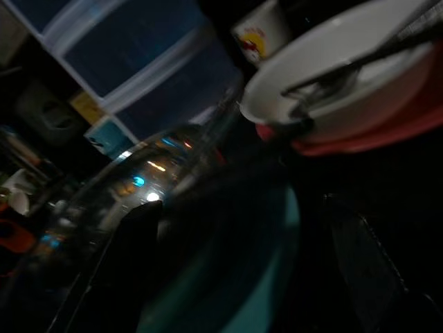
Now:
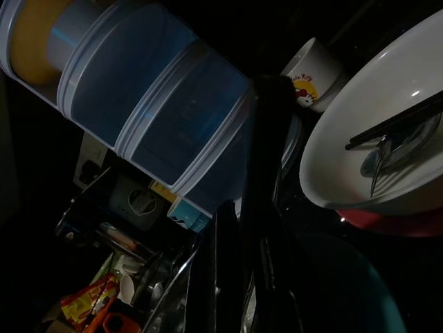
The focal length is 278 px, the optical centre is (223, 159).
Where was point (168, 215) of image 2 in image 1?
[86, 135]
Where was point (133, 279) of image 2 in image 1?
[28, 198]
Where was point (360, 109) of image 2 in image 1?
[301, 64]
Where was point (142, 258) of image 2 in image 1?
[45, 175]
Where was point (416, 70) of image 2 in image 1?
[351, 42]
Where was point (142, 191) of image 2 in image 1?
[59, 104]
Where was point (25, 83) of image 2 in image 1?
out of view
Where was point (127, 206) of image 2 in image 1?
[37, 115]
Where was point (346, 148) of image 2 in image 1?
[281, 93]
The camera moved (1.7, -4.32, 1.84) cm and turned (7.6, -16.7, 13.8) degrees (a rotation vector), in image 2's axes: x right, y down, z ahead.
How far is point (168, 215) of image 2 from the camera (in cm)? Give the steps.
Same point in image 1: (86, 135)
Lens distortion: small
Without the rotation = (86, 135) rotated by (-7.6, 16.7, -13.8) degrees = (178, 194)
Parallax in y = 194 − 215 = -21 px
Pixels from centre = 194 − 159 = 35 px
Depth = (focal length × move down − pixels from centre × move ahead) ÷ parallax = (278 × (-4.32) − 35 × 1.84) ÷ (-21) = (-1200.96 − 64.4) ÷ (-21) = -1265.36 ÷ (-21) = 60.3 cm
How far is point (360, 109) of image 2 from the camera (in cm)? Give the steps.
Same point in image 1: (301, 64)
Lens distortion: small
Without the rotation = (301, 64) rotated by (-7.6, 16.7, -13.8) degrees = (368, 68)
Parallax in y = 68 − 109 = -41 px
Pixels from centre = 68 − 159 = -91 px
Depth = (focal length × move down − pixels from centre × move ahead) ÷ parallax = (278 × (-4.32) − (-91) × 1.84) ÷ (-41) = (-1200.96 − (-167.44)) ÷ (-41) = -1033.52 ÷ (-41) = 25.2 cm
